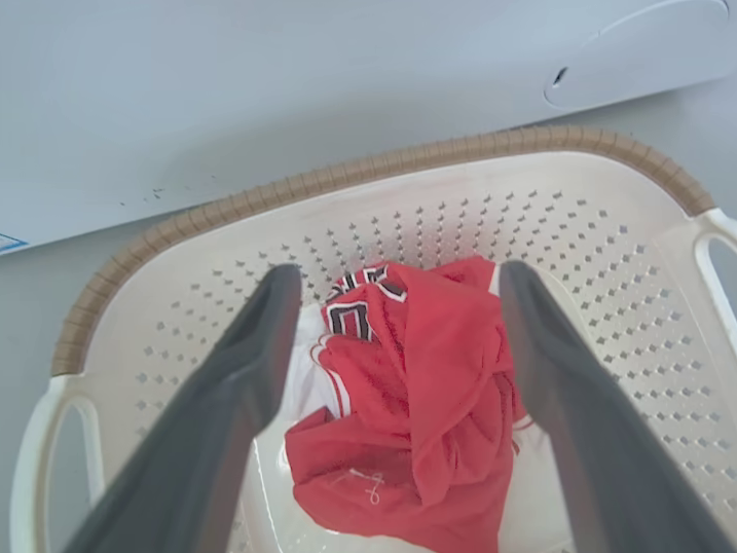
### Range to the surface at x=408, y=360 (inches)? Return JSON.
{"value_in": 10.3}

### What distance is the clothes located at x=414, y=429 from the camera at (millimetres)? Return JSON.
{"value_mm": 245}

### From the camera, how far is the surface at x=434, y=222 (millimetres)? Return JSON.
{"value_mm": 291}

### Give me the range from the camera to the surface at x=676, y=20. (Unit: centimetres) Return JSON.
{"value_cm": 27.0}

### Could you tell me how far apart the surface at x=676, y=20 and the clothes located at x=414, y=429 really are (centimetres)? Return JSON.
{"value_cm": 27.2}

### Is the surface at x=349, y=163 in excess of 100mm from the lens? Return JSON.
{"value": true}

